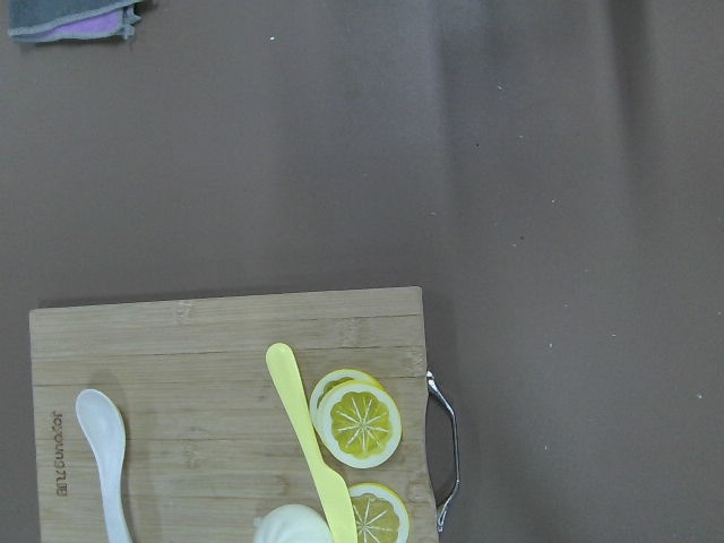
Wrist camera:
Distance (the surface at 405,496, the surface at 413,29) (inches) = 14
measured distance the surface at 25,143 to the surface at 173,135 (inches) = 6
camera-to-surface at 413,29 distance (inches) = 16
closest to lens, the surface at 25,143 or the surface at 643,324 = surface at 643,324
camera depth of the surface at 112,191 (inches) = 17
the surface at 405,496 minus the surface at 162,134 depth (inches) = -2
